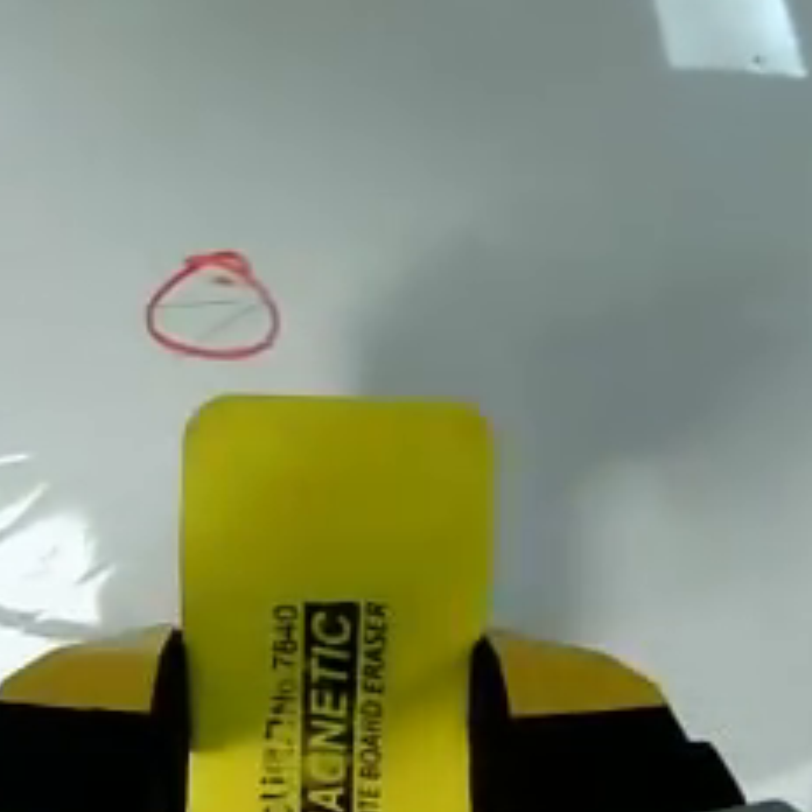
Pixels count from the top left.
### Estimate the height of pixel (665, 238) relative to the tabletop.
It's 0.0 cm up.

